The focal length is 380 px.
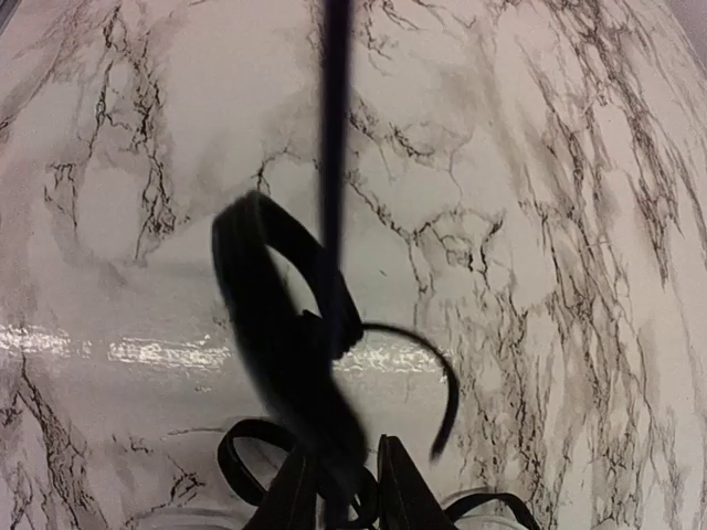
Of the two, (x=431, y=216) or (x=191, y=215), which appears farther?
(x=431, y=216)

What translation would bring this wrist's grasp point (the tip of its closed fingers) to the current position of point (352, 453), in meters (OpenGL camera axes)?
(0.002, -0.012, -0.023)

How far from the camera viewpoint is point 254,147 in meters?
0.133

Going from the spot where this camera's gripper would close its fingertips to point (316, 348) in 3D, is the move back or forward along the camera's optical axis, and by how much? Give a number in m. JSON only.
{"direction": "forward", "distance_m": 0.029}

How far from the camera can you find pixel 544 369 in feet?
0.466

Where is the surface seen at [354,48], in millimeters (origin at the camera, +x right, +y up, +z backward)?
(4, 97, -155)

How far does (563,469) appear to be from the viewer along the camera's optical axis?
0.442ft

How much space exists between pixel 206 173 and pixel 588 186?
0.606 ft

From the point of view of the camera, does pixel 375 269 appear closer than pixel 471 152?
Yes

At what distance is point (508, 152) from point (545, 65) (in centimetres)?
8.6

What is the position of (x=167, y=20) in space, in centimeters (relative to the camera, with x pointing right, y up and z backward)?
(-8.1, 11.0, -13.7)

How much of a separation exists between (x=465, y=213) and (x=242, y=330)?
0.096 metres

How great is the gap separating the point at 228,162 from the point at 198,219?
2.3 cm

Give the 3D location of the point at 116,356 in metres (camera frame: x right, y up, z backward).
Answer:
(-0.074, -0.030, -0.107)

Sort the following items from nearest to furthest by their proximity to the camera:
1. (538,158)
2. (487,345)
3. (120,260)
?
(120,260) < (487,345) < (538,158)

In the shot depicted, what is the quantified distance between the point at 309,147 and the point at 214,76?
5.1cm

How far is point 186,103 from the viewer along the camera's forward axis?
131 millimetres

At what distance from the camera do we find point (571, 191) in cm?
16.7

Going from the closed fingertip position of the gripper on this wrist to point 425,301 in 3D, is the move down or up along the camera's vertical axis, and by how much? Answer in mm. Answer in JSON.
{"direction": "up", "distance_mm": 38}

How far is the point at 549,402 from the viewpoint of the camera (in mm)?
139

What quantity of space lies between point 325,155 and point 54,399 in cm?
13.2

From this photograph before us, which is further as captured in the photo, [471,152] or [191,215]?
[471,152]

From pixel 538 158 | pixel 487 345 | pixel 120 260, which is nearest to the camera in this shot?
pixel 120 260

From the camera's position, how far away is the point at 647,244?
17.8 cm

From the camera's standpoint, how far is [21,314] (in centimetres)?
10.0

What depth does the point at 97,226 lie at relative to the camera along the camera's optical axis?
11.4cm

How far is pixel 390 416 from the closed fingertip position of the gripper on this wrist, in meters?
0.033
